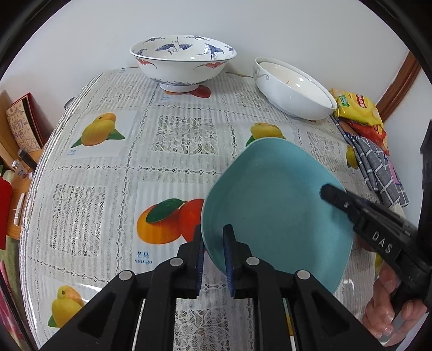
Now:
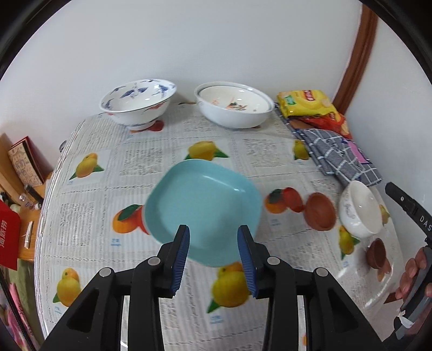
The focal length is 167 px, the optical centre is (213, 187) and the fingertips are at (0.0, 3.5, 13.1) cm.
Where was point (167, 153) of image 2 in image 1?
[220, 129]
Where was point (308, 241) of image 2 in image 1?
[357, 261]
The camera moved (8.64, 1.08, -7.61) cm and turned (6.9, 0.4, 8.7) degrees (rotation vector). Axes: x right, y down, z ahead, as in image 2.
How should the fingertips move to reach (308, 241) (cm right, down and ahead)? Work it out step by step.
Match in image 1: (357, 261)
Lens distortion: too large to triangulate
Depth by eye: about 23.4 cm
Right of the camera: about 15.8 cm
Down from the camera: about 9.0 cm
From the fingertips = (right, down, depth) - fingertips = (15.8, 9.0, 23.4) - (0.0, 3.5, 13.1) = (15.8, 5.5, 10.3) cm
Between the fingers? no
